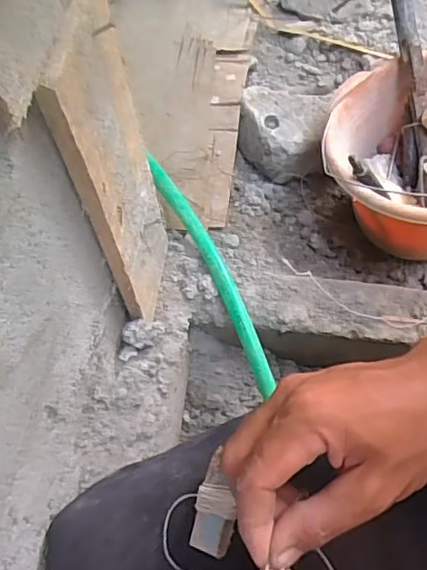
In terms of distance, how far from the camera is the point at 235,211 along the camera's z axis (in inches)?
27.94

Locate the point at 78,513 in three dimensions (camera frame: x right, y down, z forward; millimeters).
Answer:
(-97, 163, 399)

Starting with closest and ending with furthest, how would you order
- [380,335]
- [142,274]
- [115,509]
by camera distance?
[115,509] → [142,274] → [380,335]

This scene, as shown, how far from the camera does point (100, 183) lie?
0.386 meters

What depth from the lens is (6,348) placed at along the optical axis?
0.323 metres

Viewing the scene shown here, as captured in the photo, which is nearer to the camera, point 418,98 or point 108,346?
point 108,346

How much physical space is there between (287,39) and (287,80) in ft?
0.275

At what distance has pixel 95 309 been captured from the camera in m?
0.474

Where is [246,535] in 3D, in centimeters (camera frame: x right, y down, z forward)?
(1.6, 12.2, 27.5)

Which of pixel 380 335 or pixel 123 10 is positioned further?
pixel 123 10

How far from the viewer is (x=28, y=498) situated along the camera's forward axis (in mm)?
384

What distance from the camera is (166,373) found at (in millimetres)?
589

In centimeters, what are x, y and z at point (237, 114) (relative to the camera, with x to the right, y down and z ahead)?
(3.3, -22.8, 73.1)

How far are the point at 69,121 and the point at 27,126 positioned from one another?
0.080 feet

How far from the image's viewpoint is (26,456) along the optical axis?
0.370 metres

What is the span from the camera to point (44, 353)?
0.379 m

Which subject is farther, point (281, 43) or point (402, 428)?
point (281, 43)

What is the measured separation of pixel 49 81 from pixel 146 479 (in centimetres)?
27.6

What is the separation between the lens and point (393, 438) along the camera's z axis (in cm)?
26.4

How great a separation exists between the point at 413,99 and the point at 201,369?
42.0cm

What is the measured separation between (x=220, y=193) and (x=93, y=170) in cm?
33.4

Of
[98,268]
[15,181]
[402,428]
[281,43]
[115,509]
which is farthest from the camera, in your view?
[281,43]

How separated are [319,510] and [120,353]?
0.326 meters
